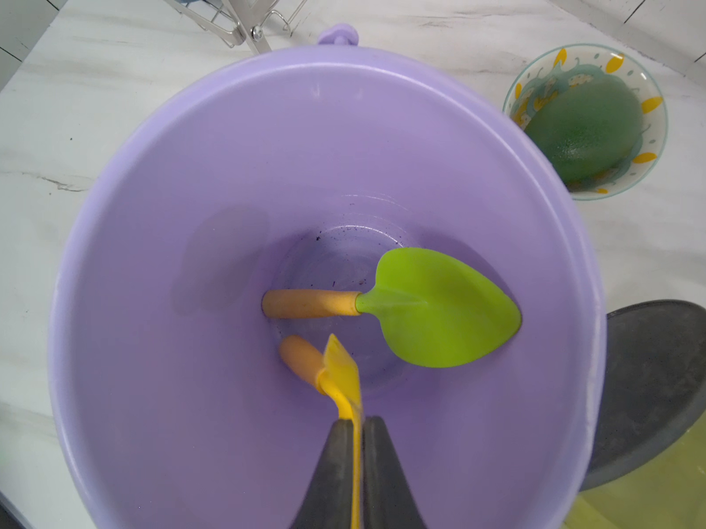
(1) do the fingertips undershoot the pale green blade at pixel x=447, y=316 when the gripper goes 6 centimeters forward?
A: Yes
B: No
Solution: A
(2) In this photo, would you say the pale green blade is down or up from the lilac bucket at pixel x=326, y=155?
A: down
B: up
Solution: A
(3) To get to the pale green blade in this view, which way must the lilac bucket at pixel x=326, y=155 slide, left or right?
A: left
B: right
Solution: B
